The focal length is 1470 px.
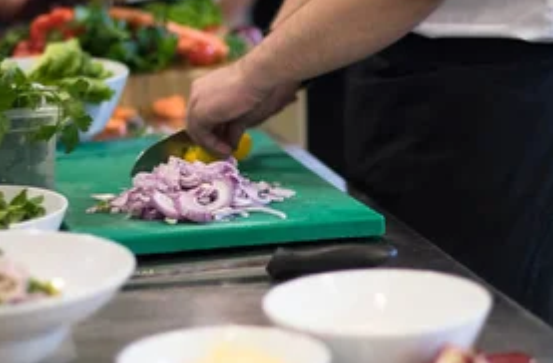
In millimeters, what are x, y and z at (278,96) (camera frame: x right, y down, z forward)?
(3, -114, 1977)

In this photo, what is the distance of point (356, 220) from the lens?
5.61 ft

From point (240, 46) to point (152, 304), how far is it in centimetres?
153

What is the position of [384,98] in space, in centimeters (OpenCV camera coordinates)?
(15, -12, 207)

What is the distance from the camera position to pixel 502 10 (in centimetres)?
192

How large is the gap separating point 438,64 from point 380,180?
0.19 metres

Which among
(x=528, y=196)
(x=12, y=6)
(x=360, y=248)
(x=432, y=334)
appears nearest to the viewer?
(x=432, y=334)

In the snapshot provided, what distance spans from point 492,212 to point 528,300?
13 cm

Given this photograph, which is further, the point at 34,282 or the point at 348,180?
the point at 348,180

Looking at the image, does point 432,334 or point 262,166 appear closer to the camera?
point 432,334

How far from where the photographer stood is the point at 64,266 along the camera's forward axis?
1358mm

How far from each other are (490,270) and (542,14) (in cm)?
36

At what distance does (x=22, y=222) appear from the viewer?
1570 mm

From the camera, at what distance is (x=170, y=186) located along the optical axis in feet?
5.71

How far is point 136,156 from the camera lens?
2063mm

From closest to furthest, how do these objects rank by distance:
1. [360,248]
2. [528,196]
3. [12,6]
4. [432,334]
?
[432,334]
[360,248]
[528,196]
[12,6]

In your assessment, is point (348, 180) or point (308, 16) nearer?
point (308, 16)

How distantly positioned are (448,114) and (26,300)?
2.99 ft

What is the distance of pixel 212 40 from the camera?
2.87 metres

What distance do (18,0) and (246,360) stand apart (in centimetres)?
229

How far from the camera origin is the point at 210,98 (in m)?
1.91

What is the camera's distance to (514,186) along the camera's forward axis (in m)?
1.99

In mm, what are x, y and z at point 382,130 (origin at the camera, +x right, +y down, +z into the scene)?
(151, -73, 2089)
